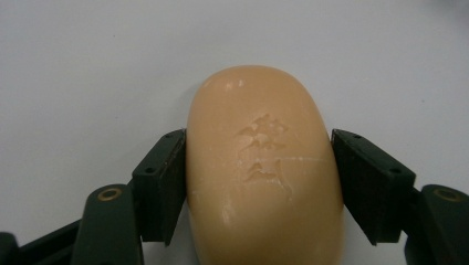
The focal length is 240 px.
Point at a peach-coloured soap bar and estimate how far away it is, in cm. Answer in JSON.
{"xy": [264, 195], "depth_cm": 7.3}
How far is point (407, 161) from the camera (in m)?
0.113
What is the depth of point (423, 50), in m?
0.139
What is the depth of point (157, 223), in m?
0.069
